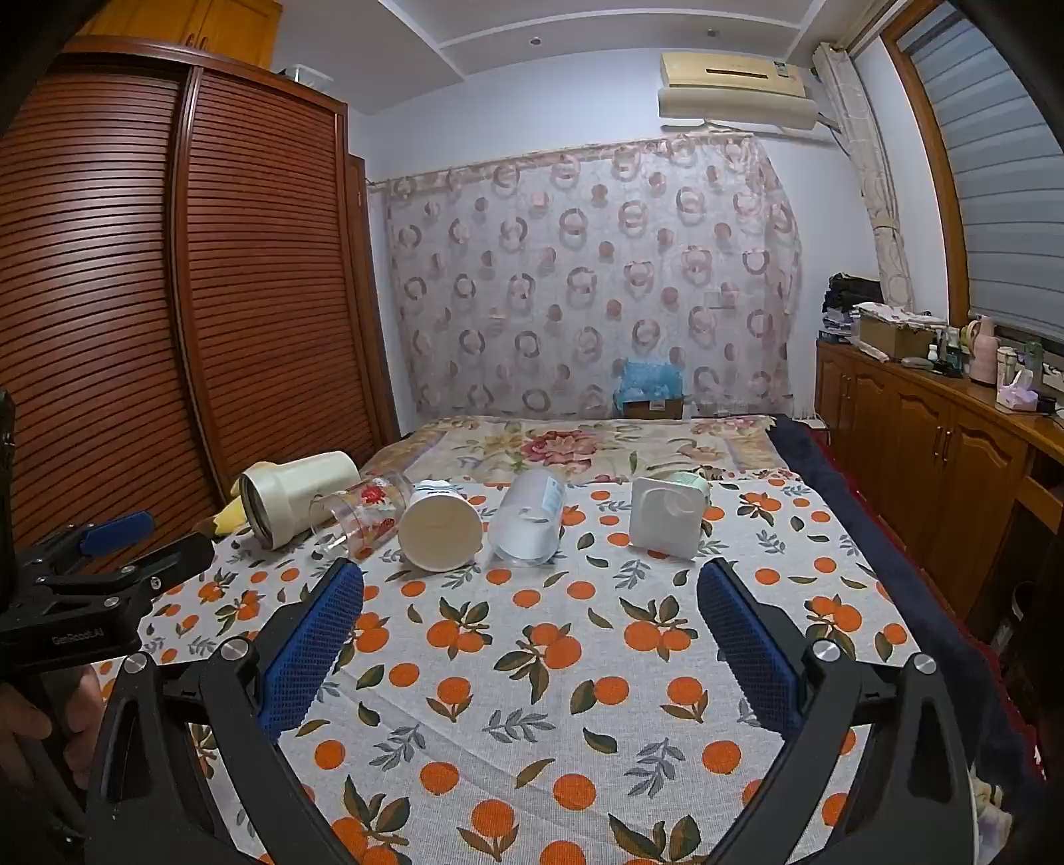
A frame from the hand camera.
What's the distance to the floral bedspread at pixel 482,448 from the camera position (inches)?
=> 55.1
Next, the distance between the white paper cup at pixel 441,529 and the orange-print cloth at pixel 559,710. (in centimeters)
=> 18.0
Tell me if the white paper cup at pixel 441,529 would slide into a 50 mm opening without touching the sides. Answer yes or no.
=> no
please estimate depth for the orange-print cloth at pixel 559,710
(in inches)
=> 7.8
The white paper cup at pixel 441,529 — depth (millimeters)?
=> 330
